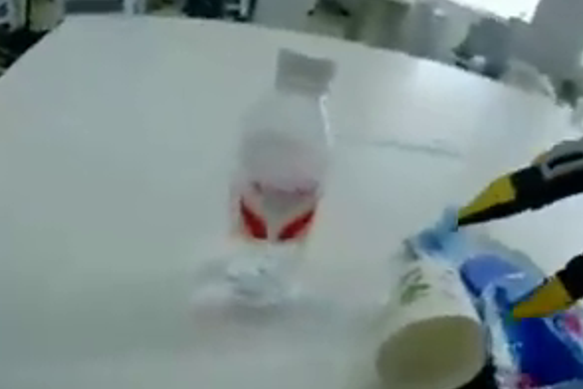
In image coordinates, must the bottle seen at (284,153) move up or down to reach the cup seen at (429,356)?
Answer: down
If the robot picked up the cup seen at (429,356), would it need to carry it left or right to reach the bottle seen at (284,153)?
Answer: left
Considering only width, is the bottle seen at (284,153) narrow enough to pass between fingers opened to 2 centimetres?
Answer: No.
